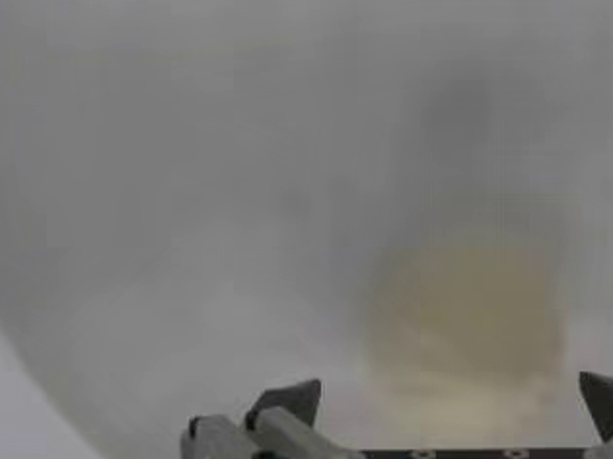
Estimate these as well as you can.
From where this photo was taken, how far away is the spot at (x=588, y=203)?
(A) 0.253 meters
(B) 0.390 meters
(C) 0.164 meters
A
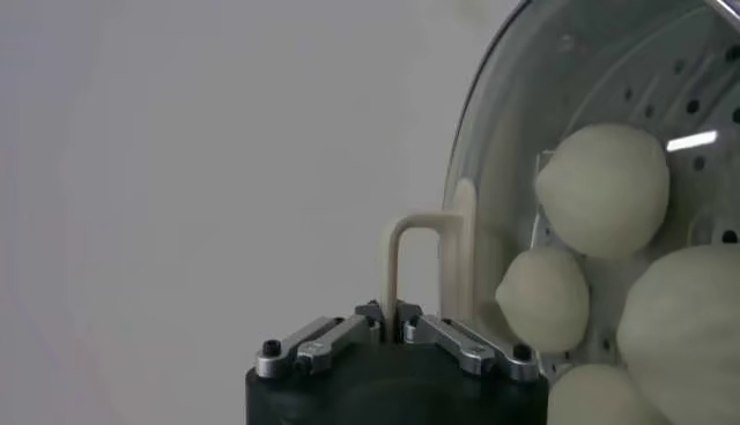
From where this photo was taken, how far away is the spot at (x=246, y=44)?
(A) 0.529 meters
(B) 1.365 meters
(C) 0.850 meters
A
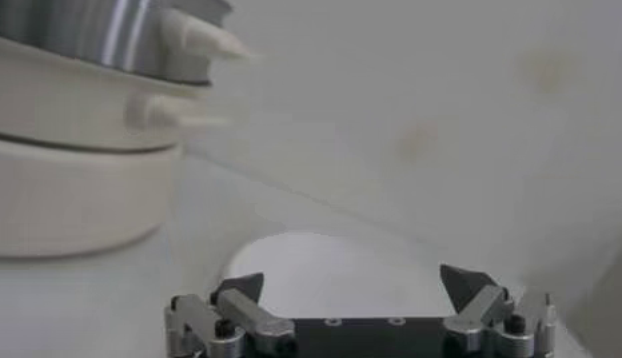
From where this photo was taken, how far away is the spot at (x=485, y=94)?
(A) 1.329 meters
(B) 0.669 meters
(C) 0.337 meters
B
